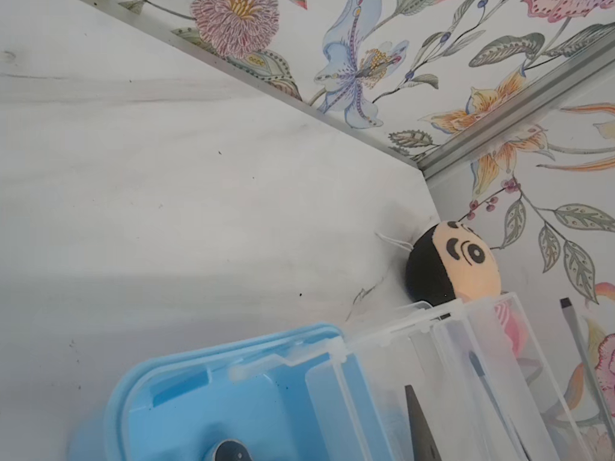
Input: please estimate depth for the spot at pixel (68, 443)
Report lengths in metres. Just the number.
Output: 0.175
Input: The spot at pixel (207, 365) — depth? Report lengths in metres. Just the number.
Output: 0.171
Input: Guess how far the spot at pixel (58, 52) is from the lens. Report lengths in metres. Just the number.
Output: 0.275
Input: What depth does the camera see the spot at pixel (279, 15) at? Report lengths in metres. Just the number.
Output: 0.433
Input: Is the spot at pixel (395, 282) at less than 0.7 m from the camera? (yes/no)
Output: Yes
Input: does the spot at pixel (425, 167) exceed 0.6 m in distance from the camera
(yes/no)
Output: Yes
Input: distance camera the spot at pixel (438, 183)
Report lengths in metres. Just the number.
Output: 0.778
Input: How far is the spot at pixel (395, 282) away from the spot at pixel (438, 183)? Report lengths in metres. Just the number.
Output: 0.355
